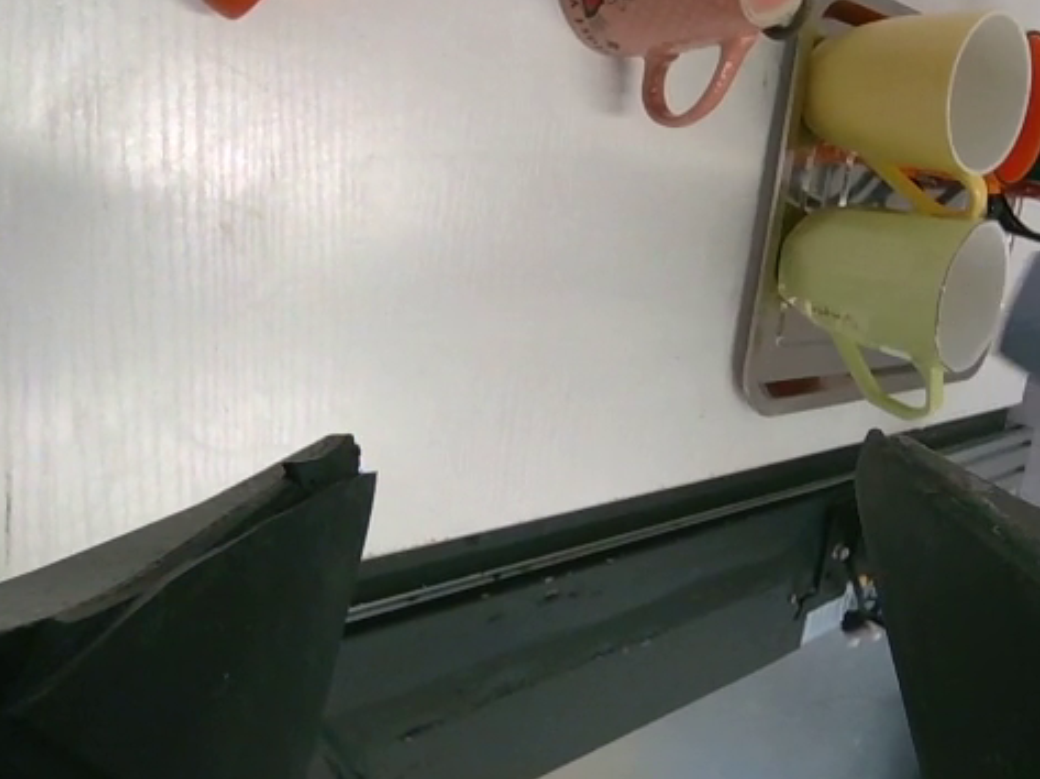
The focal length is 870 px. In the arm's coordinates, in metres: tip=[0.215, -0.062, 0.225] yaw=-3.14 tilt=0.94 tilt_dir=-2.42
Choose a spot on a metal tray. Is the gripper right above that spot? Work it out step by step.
Metal tray: pixel (790, 370)
Spot straight below the gripper: (178, 265)
Error right in the picture: about 0.349 m
Error up in the picture: about -0.125 m
Picture right, in the arm's axes = (cos(yaw), sin(yaw)) = (cos(-3.14), sin(-3.14)) = (-1.000, -0.002)
Picture up, in the arm's axes = (-sin(yaw), cos(yaw)) = (0.002, -1.000)
Move = error right * picture right + error up * picture up = 0.349 * (-1.000, -0.002) + (-0.125) * (0.002, -1.000) = (-0.349, 0.124) m
Goal = tip + move = (0.215, -0.062) + (-0.349, 0.124) = (-0.134, 0.062) m
Length of the move = sqrt((-0.349)^2 + 0.124^2) = 0.370 m
Lined up (within 0.02 m)? 0.370 >= 0.02, so no
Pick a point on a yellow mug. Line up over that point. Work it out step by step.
Yellow mug: pixel (909, 91)
Spot straight below the gripper: (178, 265)
Error right in the picture: about 0.327 m
Error up in the picture: about 0.049 m
Picture right, in the arm's axes = (cos(yaw), sin(yaw)) = (cos(-3.14), sin(-3.14)) = (-1.000, -0.002)
Picture up, in the arm's axes = (-sin(yaw), cos(yaw)) = (0.002, -1.000)
Move = error right * picture right + error up * picture up = 0.327 * (-1.000, -0.002) + 0.049 * (0.002, -1.000) = (-0.327, -0.050) m
Goal = tip + move = (0.215, -0.062) + (-0.327, -0.050) = (-0.112, -0.112) m
Length of the move = sqrt((-0.327)^2 + (-0.050)^2) = 0.331 m
Lined up already (within 0.02 m)? 0.331 >= 0.02, so no
